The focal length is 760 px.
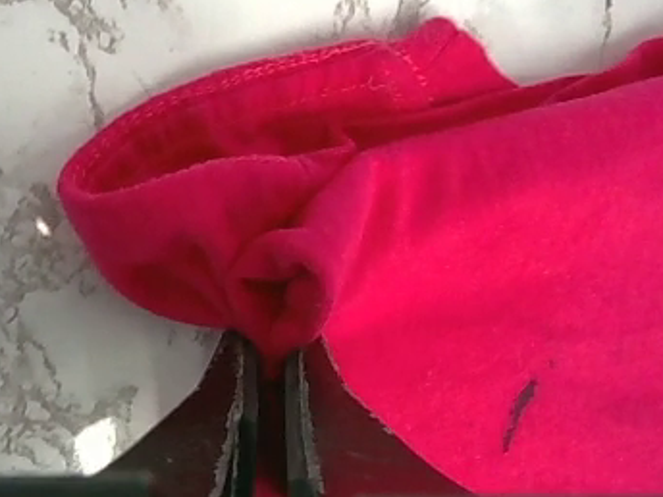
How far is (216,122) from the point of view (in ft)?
0.47

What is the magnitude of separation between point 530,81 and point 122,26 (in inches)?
4.35

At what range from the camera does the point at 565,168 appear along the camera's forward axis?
0.598ft

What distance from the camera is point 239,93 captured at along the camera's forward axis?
0.14 metres

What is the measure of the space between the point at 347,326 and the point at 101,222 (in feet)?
0.19

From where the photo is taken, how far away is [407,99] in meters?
0.17

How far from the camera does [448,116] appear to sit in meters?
0.17

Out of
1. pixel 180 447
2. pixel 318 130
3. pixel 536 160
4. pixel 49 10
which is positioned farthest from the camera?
pixel 536 160

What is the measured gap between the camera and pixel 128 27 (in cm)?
13.2

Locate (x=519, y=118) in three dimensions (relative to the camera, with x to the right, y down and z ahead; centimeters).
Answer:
(4.3, -3.0, 17.5)

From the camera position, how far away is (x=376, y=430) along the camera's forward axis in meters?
0.09

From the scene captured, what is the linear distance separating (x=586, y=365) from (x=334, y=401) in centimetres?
12.6

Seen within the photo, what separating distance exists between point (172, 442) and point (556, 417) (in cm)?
14.1

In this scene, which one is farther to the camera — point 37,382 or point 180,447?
point 37,382

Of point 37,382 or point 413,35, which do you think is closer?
point 37,382

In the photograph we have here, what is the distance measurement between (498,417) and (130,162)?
0.365ft

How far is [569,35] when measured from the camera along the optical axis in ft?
0.67

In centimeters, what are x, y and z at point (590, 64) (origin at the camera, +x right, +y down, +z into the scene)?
(7.1, -5.1, 21.1)

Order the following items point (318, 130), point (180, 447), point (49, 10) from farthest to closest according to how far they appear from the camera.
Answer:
point (318, 130)
point (49, 10)
point (180, 447)

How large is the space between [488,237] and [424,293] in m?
0.02

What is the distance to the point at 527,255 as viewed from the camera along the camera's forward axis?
0.18 meters

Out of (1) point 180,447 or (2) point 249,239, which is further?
(2) point 249,239

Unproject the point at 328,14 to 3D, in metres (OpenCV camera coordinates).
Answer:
(-0.001, -0.049, 0.157)
